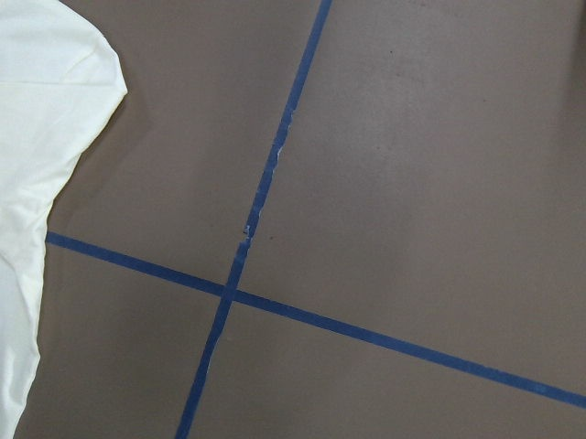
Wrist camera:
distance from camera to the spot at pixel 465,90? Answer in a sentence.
The spot at pixel 465,90 is at a depth of 0.406 meters.
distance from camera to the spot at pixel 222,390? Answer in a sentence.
The spot at pixel 222,390 is at a depth of 0.356 meters.
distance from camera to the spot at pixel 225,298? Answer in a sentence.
The spot at pixel 225,298 is at a depth of 0.368 meters.
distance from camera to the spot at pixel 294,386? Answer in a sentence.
The spot at pixel 294,386 is at a depth of 0.358 meters.
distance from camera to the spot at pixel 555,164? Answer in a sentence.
The spot at pixel 555,164 is at a depth of 0.397 meters.
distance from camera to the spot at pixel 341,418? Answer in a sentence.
The spot at pixel 341,418 is at a depth of 0.355 meters.
